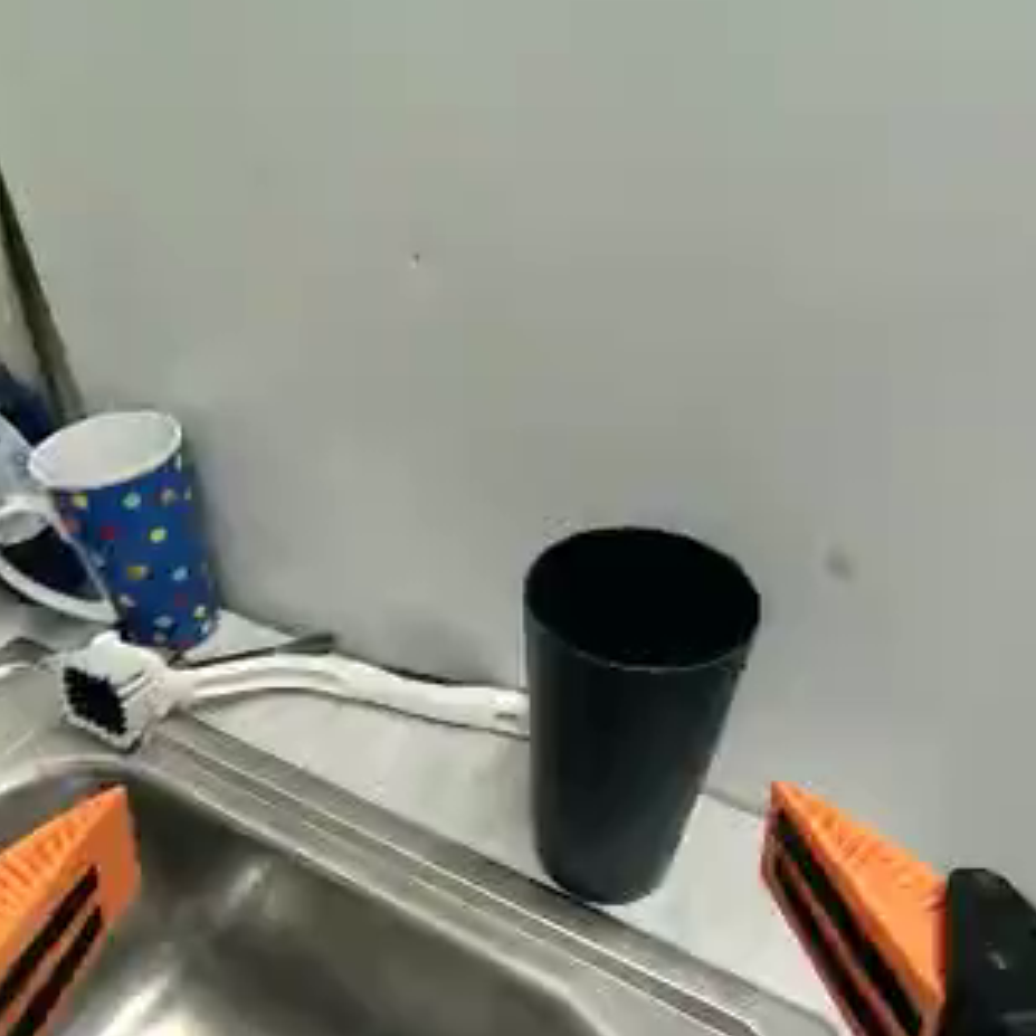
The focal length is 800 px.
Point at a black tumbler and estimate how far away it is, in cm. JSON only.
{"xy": [645, 618], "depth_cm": 35.6}
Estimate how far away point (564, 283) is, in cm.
31.7
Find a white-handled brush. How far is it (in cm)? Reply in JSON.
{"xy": [122, 685], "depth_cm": 45.7}
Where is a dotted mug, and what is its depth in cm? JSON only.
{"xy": [122, 501], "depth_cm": 45.5}
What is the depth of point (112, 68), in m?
0.37
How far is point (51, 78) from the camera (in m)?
0.40
